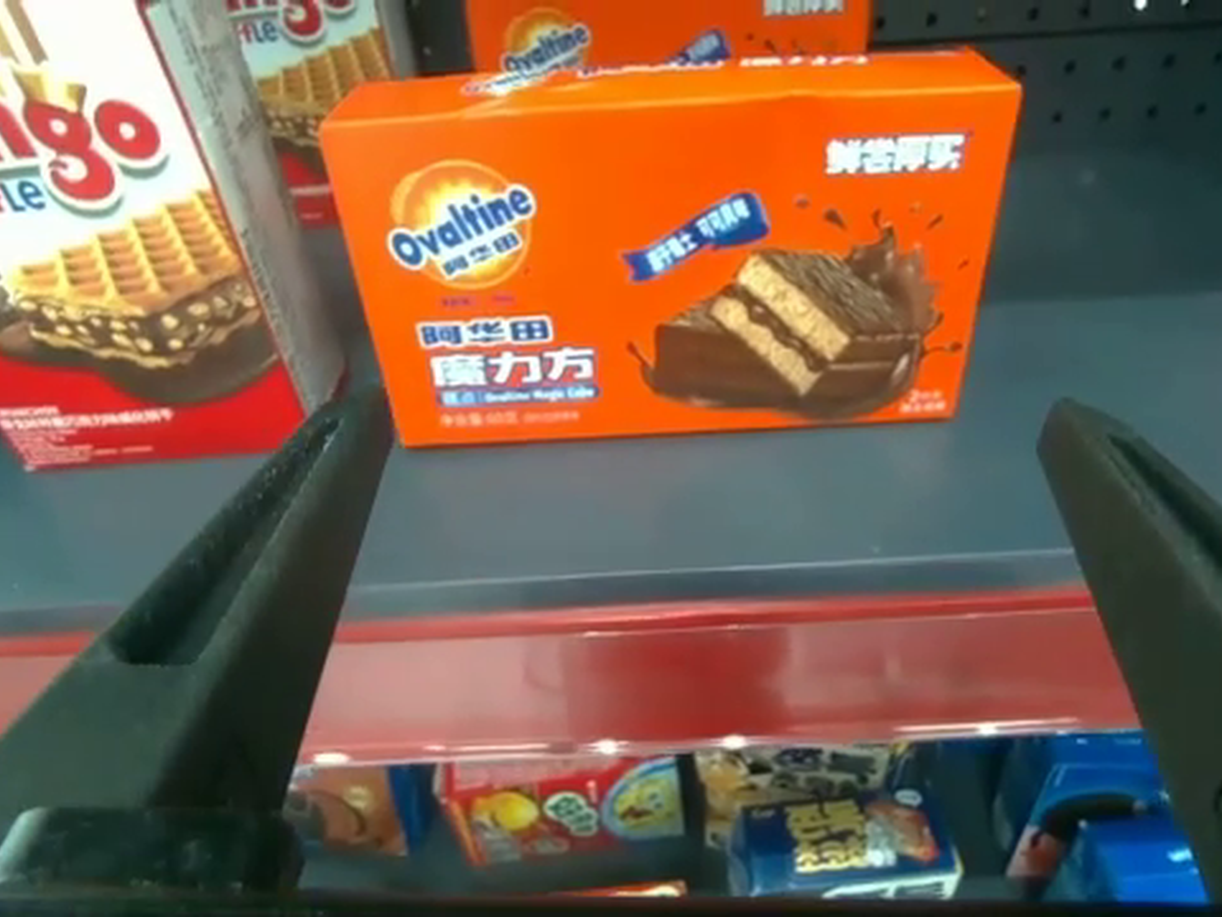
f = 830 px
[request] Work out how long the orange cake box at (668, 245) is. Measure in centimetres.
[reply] Roughly 17.2cm
